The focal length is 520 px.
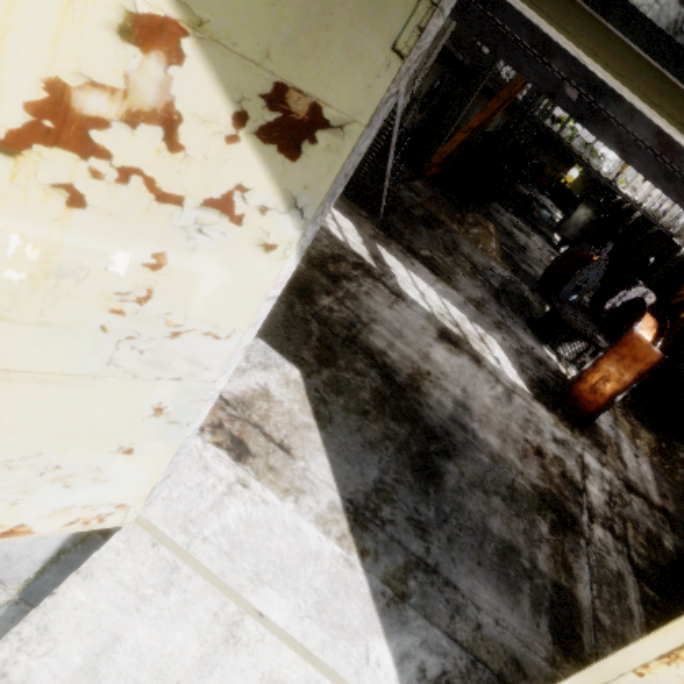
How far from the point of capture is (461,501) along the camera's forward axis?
6309mm

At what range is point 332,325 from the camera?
791 centimetres

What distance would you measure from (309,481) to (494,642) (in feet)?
7.95

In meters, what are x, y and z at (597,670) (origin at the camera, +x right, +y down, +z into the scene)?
(1.50, 1.93, 2.81)

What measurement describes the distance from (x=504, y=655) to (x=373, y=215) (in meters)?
10.6

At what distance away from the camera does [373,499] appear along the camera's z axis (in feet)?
17.9

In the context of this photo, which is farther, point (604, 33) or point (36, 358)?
point (36, 358)

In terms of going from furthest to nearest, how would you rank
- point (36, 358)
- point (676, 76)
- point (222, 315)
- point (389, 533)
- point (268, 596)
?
point (389, 533) → point (268, 596) → point (222, 315) → point (36, 358) → point (676, 76)

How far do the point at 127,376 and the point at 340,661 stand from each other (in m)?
2.76

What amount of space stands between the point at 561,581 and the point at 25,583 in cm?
572

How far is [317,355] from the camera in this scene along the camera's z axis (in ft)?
23.2

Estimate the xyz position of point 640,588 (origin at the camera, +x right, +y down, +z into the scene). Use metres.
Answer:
(4.35, 3.59, 7.05)

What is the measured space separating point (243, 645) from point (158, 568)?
2.73ft

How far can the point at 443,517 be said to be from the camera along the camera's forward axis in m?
5.87

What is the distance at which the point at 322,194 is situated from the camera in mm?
2530

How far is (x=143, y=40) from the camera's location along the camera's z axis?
1822 millimetres

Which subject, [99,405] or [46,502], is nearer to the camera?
[99,405]

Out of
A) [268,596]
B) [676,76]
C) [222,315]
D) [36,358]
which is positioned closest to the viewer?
[676,76]

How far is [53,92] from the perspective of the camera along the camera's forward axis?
1817 mm

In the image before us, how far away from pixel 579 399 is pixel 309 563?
7.58m

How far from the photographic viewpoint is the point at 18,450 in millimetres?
2830

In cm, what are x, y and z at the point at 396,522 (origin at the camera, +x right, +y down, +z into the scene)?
(58, 194, 539)

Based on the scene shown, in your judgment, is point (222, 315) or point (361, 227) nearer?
point (222, 315)
